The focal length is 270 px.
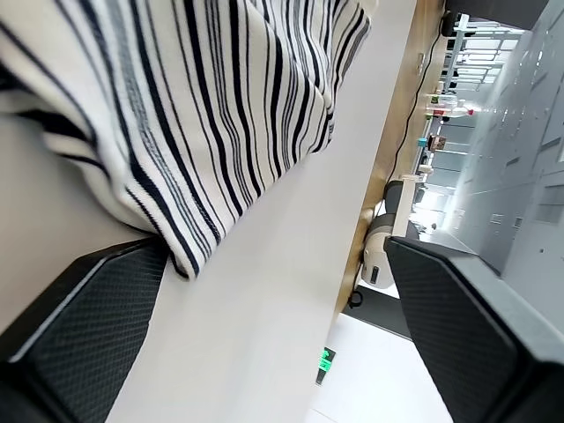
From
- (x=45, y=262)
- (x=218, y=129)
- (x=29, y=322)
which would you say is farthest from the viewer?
(x=218, y=129)

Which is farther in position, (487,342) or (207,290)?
(207,290)

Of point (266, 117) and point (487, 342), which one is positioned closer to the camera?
point (487, 342)

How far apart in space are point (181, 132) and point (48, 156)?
36 millimetres

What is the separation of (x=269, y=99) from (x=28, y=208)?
0.098 m

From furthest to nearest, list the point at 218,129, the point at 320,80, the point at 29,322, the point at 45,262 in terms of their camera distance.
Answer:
1. the point at 320,80
2. the point at 218,129
3. the point at 45,262
4. the point at 29,322

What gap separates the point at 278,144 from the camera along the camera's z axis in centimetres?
14.5

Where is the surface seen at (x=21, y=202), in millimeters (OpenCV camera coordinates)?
(-62, -6, 63)

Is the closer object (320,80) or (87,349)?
(87,349)

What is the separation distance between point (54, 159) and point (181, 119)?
0.037 meters

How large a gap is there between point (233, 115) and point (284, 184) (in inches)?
2.89

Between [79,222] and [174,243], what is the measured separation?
2.7 centimetres

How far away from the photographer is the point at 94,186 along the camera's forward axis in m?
0.073

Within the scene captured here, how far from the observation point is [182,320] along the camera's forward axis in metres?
0.119

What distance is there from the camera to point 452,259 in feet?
0.215

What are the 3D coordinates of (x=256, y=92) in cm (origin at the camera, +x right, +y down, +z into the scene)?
(-1.0, -5.7, 11.4)

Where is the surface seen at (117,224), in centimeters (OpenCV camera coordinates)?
(-4.9, -0.1, 8.2)

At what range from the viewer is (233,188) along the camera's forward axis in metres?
0.122

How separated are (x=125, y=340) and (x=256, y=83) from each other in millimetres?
104

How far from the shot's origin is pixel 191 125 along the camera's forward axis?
9.1 cm

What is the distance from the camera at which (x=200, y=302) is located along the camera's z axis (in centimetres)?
12.8

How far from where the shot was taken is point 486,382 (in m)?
0.054

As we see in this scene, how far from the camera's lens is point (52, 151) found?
65 millimetres
